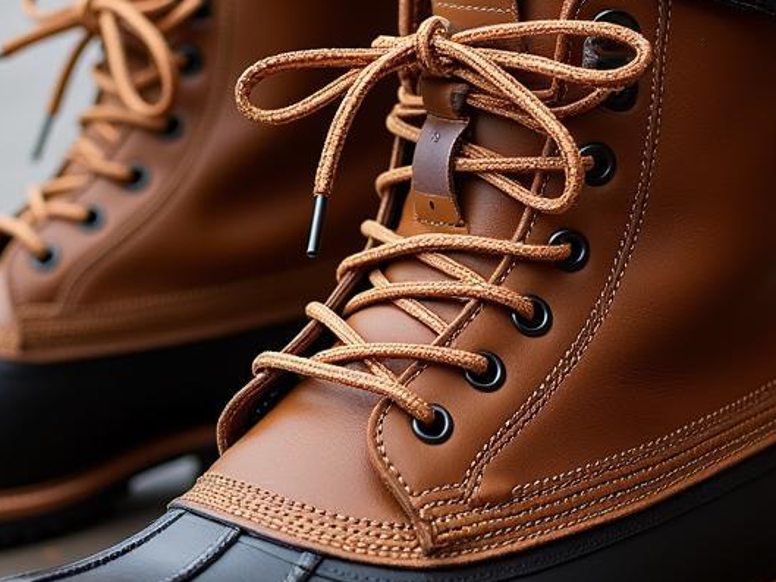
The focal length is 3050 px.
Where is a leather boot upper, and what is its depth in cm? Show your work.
Location: (575, 318)
Edge pixels: (345, 553), (738, 12)
Span in the image = √((738 − 345)² + (553 − 12)²) = 669 px
Real span ≈ 19.8 cm
Distance from the camera = focal length × real span ÷ span in the image = 3050 × 19.8 ÷ 669 = 90.3 cm
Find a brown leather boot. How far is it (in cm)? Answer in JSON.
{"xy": [476, 450], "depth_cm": 88.7}
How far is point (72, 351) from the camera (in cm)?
112.6
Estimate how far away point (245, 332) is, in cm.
114.9
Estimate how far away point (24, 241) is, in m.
1.128
